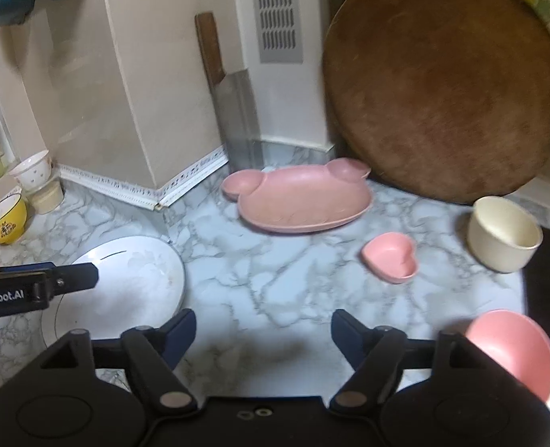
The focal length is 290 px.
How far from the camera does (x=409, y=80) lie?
34.4cm

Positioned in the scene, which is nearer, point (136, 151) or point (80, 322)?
point (80, 322)

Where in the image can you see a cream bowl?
(505, 234)

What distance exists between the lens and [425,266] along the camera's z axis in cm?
33.9

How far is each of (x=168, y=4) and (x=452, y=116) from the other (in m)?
0.411

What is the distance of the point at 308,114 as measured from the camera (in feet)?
1.550

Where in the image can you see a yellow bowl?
(3,218)

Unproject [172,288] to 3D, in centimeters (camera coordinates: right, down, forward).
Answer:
(-12.0, 7.5, 32.8)

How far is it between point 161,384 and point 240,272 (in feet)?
0.988

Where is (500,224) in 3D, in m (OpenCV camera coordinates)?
(0.335, -0.005, 0.349)

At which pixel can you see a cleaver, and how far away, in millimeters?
[237, 112], 461 millimeters

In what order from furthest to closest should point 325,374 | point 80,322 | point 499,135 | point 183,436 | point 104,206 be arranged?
1. point 104,206
2. point 499,135
3. point 80,322
4. point 325,374
5. point 183,436

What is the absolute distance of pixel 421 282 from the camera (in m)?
0.320

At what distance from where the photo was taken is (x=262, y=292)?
1.085 ft

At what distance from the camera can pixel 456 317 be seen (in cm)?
27.5

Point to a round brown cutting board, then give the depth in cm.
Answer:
(443, 88), 32.8 cm

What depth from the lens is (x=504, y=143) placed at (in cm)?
32.5

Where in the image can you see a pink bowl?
(515, 350)

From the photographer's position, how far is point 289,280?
0.342 metres

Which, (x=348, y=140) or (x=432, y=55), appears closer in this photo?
(x=432, y=55)

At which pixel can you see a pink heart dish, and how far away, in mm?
(391, 256), 351 mm

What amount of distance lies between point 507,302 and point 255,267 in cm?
32.7

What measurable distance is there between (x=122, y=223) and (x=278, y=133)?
0.318 m
